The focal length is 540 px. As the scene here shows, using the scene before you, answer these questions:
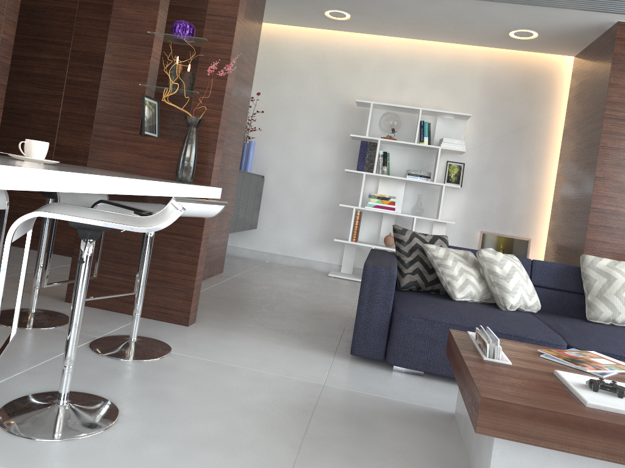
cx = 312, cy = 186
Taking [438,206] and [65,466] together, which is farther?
[438,206]

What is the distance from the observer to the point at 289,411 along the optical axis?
1.99 meters

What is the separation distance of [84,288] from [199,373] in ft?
2.46

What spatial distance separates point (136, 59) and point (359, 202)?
297 cm

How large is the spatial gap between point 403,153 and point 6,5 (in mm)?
3809

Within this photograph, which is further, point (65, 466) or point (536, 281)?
point (536, 281)

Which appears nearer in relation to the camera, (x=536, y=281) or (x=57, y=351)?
(x=57, y=351)

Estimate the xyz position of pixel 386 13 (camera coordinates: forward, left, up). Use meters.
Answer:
(4.95, -0.68, 1.59)

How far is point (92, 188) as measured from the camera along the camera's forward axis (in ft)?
5.60

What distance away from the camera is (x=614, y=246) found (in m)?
4.26

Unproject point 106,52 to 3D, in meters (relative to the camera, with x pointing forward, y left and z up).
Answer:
(3.01, 1.15, 0.74)

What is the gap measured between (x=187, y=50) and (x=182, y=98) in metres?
0.38

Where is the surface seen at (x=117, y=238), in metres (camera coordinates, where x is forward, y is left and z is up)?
(2.96, 1.07, -0.29)

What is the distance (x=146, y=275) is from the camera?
7.90 ft

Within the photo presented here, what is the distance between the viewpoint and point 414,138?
567 centimetres

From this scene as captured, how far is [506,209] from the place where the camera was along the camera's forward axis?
18.1 feet

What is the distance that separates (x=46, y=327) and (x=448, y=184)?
12.7ft

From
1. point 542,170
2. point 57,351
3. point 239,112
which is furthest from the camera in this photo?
point 542,170

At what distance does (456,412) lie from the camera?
219 cm

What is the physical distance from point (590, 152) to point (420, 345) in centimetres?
280

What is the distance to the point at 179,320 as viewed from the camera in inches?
114

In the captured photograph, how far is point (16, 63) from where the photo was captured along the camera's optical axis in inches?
176

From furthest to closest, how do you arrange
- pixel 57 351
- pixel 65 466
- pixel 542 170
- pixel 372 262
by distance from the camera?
1. pixel 542 170
2. pixel 372 262
3. pixel 57 351
4. pixel 65 466
